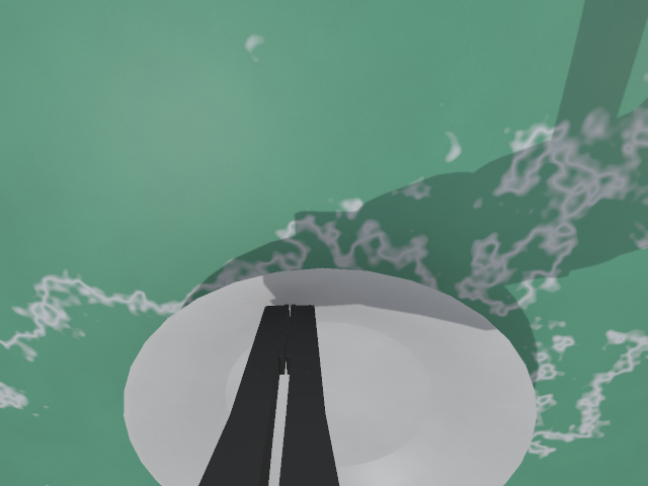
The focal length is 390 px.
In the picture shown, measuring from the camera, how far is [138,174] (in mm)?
131

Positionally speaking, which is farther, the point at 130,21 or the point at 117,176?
the point at 117,176

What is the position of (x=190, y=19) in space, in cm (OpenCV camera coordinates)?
(-3.8, -6.4, 11.0)

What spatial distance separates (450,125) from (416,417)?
131 millimetres

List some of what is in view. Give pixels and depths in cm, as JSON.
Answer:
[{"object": "plate", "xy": [381, 382], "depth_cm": 16.8}]

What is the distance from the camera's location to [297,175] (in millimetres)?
130

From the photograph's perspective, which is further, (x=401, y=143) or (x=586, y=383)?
(x=586, y=383)

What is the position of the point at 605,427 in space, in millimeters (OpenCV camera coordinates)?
(135, 88, 185)

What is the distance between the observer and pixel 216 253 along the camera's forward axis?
0.476 ft

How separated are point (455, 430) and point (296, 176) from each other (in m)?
0.13

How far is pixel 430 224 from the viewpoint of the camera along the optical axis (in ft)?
0.45

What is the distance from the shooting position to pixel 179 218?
13.9 centimetres

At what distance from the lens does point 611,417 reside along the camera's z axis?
181mm

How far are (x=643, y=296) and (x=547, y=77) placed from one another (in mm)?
97

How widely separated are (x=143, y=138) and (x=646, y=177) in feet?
0.55

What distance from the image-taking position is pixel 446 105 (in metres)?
0.12

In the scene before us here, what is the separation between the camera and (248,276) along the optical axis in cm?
14.9

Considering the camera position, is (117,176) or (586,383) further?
(586,383)
